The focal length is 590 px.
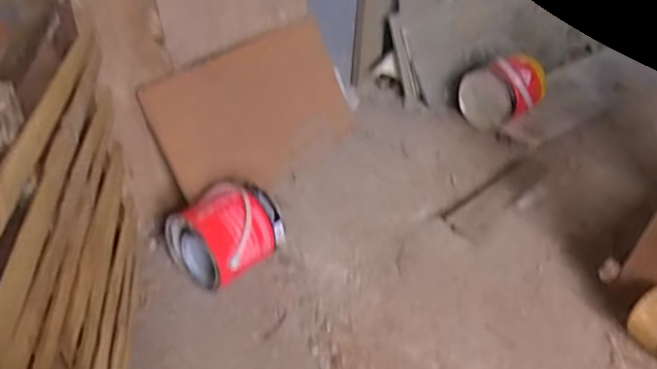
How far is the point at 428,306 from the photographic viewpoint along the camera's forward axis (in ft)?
3.341

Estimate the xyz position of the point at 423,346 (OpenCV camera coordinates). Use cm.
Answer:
(15.5, 26.4, 96.1)

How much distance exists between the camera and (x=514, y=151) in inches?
56.36

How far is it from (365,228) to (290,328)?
0.265m

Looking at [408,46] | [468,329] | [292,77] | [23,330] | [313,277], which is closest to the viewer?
[23,330]

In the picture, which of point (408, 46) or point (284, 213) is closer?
point (284, 213)

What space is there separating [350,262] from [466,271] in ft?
0.701

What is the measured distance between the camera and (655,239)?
0.927m

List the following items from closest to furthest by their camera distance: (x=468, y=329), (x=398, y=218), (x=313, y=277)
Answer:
(x=468, y=329) → (x=313, y=277) → (x=398, y=218)

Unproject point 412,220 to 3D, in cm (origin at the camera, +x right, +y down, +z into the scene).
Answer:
(17.1, 7.4, 119.6)

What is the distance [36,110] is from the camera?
56.8cm

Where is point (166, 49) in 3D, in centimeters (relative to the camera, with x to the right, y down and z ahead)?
(-31.9, -26.7, 116.1)

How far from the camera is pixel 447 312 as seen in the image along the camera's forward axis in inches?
39.52

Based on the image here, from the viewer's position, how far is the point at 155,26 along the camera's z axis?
44.50 inches

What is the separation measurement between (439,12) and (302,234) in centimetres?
86.7

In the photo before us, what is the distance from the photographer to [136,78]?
109.7 cm

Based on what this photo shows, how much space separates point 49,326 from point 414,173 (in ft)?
3.087

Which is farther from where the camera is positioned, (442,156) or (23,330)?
(442,156)

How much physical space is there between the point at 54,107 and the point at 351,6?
1.099 m

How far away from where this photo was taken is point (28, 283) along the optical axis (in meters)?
0.501

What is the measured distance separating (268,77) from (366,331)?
2.049 feet

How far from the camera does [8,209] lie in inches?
18.92

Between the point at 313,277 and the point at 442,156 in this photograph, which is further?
the point at 442,156
